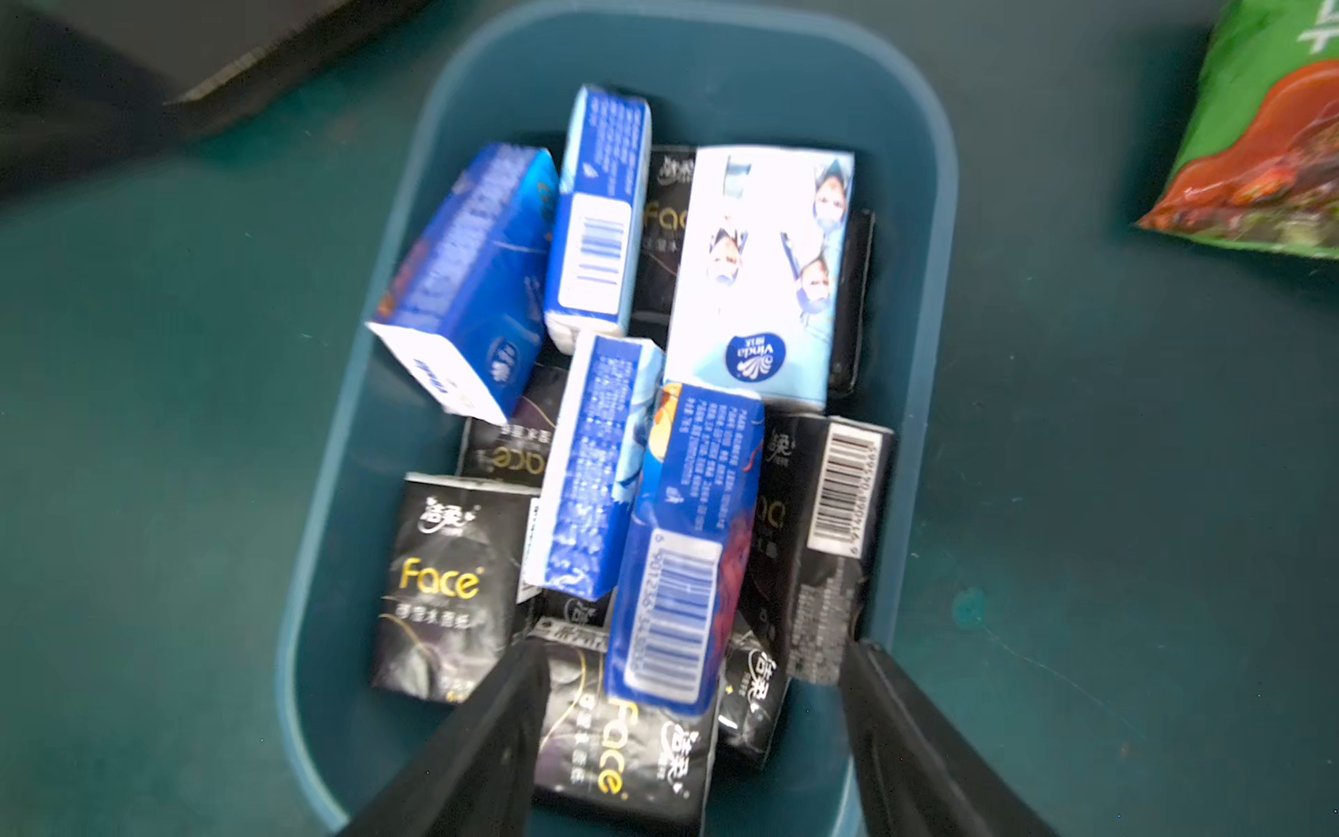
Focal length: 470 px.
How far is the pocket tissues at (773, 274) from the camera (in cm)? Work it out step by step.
Physical size: about 5.0 cm
Edges: (679, 262), (836, 282)
Size in pixels = sqrt((836 - 679)^2 + (282 - 262)^2) = 158 px
Depth = focal length * physical size / size in pixels = 470 * 5.0 / 158 = 14.9 cm
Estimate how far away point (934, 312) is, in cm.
12.9
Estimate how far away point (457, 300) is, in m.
0.135
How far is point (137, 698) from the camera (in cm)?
20.7
